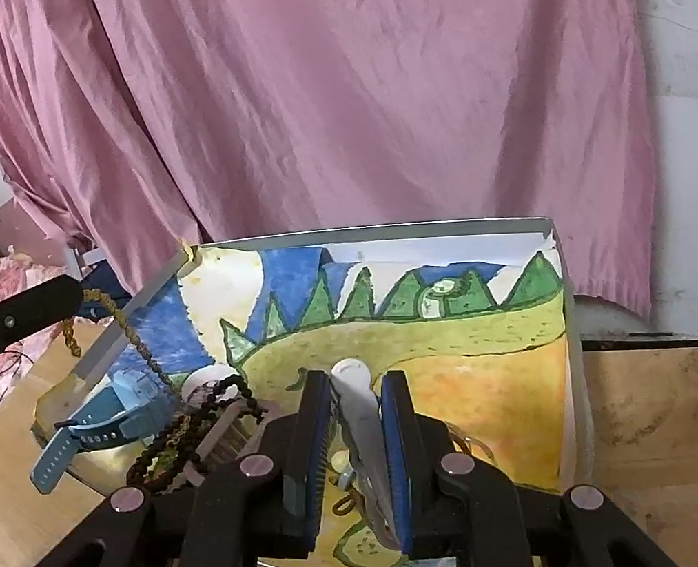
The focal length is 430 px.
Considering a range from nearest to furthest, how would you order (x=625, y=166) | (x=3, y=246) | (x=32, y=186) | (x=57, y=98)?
(x=625, y=166) → (x=57, y=98) → (x=32, y=186) → (x=3, y=246)

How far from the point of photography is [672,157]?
1.919ft

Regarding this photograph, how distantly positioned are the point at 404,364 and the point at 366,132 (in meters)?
0.578

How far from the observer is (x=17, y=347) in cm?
109.3

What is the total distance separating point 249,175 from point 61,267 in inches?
42.93

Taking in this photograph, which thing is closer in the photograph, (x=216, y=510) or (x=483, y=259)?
(x=216, y=510)

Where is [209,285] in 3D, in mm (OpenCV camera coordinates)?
(-134, 2, 394)

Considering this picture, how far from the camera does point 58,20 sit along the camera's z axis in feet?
1.951

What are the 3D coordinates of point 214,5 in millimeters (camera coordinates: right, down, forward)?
(-266, -544, 669)

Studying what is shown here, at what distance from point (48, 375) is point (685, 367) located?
1.817 ft

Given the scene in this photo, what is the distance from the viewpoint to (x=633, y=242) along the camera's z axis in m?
0.619

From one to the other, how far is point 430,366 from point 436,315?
44mm

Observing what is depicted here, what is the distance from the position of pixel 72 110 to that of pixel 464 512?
0.948 metres

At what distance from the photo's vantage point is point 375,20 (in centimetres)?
58.7

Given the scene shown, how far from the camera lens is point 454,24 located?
54.7 centimetres

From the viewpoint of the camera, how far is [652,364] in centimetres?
19.5

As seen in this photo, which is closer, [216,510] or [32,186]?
[216,510]

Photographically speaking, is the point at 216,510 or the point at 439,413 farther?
the point at 439,413

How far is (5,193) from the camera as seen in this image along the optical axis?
154.2 centimetres

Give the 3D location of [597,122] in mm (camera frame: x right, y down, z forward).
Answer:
(399, -256, 559)

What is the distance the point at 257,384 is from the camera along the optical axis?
27.7 cm

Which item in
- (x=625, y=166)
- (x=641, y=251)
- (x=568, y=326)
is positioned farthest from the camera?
(x=641, y=251)

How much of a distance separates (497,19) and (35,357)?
1368mm
